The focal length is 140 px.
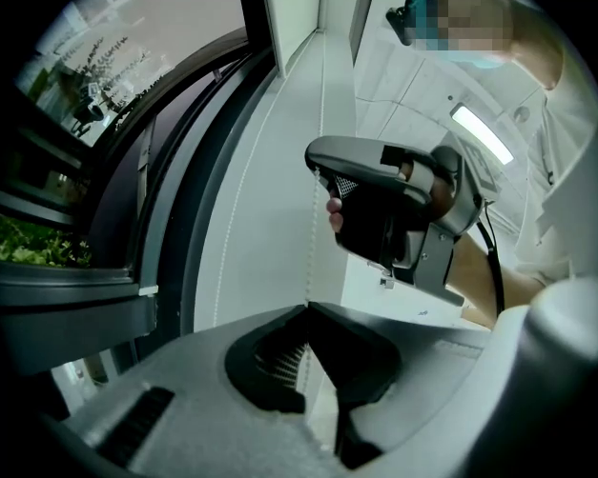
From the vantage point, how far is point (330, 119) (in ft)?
0.81

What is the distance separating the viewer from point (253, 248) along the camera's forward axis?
0.21m

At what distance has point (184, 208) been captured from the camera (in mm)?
183

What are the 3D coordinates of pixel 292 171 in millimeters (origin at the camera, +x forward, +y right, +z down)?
(234, -12, -116)

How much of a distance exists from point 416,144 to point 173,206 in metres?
2.36

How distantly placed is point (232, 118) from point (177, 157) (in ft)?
0.43

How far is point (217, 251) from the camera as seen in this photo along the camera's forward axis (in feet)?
0.70

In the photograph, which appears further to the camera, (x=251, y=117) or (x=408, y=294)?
(x=408, y=294)

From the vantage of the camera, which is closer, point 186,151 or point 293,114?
point 186,151

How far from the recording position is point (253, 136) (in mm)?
245

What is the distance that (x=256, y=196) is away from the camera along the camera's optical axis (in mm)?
227

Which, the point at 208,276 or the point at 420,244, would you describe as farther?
the point at 208,276

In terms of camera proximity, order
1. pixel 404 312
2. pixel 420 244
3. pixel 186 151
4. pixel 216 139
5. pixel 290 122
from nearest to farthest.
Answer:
pixel 420 244 → pixel 186 151 → pixel 216 139 → pixel 290 122 → pixel 404 312

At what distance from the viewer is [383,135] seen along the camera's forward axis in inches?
55.12

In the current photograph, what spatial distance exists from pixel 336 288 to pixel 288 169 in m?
0.21

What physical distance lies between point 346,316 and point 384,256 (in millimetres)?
70

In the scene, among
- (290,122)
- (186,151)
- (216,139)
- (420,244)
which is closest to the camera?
(420,244)

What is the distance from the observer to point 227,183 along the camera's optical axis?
0.23 meters

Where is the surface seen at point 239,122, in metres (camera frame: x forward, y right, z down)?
(0.219, -0.114, -0.224)

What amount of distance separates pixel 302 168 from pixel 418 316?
7.544 ft

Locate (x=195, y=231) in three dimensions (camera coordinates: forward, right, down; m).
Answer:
(0.187, -0.153, -0.010)

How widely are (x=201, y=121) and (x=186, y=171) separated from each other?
0.09 meters

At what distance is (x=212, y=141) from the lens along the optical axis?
0.20m
